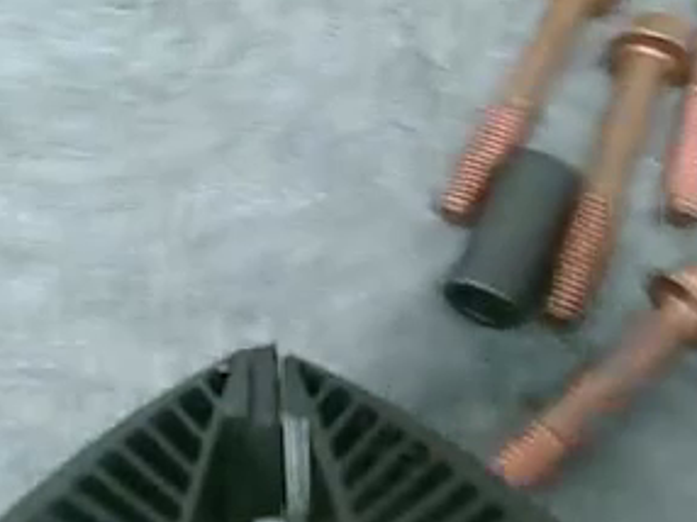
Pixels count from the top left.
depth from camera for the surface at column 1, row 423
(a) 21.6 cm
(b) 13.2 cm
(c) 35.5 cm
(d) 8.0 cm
a

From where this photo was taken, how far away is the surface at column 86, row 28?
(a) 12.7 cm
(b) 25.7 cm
b

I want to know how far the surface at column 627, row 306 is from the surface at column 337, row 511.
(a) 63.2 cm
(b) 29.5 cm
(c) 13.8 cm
c

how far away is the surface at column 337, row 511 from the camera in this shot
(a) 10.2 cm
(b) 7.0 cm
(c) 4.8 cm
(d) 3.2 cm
a

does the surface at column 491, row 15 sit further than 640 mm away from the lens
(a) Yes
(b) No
b

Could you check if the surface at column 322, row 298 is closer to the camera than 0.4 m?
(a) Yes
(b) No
a

